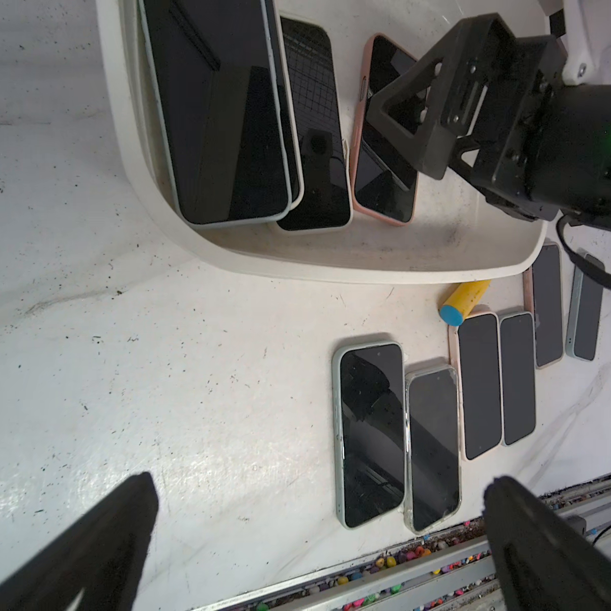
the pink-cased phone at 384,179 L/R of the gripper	Right.
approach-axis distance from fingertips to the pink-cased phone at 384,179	26.1 centimeters.
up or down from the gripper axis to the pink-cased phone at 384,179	Up.
